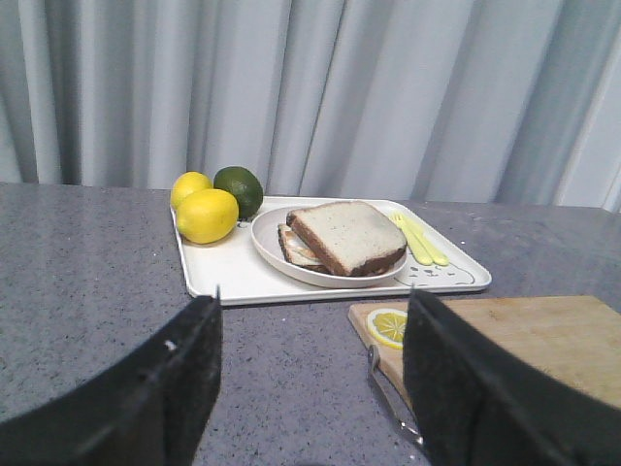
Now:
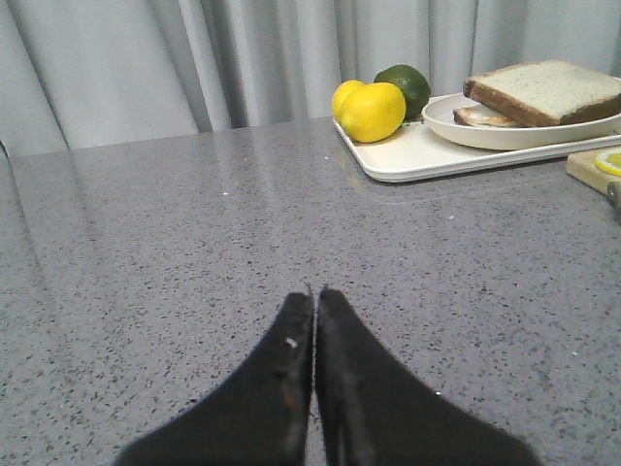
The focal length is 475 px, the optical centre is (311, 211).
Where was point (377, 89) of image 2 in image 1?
[214, 198]
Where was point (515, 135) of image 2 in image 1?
[317, 277]
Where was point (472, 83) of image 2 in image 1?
[293, 217]
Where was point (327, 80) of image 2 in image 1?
[172, 158]
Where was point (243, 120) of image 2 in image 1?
[76, 175]
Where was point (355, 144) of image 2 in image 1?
[186, 243]
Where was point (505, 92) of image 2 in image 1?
[316, 234]
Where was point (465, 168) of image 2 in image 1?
[273, 301]
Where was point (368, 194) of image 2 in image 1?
hidden
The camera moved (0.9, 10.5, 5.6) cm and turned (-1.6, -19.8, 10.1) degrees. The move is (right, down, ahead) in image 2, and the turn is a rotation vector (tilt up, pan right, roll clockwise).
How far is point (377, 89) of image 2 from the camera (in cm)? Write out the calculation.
Match in image 1: (214, 198)
Lens distortion: small
Corrected for the turn = (214, 198) rotated by (1.6, 19.8, -10.1) degrees = (377, 187)
Disparity in y = 187 - 89 = 98 px
Pixels from centre = 187 - 211 = -24 px
Depth = (focal length * move down - pixels from centre * move ahead) / disparity = (475 * 10.5 - (-24) * 5.6) / 98 = (4987.5 - (-134.4)) / 98 = 5121.9 / 98 = 52.3 cm
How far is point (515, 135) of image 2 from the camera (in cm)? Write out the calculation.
Match in image 1: (317, 277)
Lens distortion: small
Corrected for the turn = (317, 277) rotated by (1.6, 19.8, -10.1) degrees = (499, 250)
Disparity in y = 250 - 135 = 115 px
Pixels from centre = 250 - 211 = 39 px
Depth = (focal length * move down - pixels from centre * move ahead) / disparity = (475 * 10.5 - 39 * 5.6) / 115 = (4987.5 - 218.4) / 115 = 4769.1 / 115 = 41.5 cm
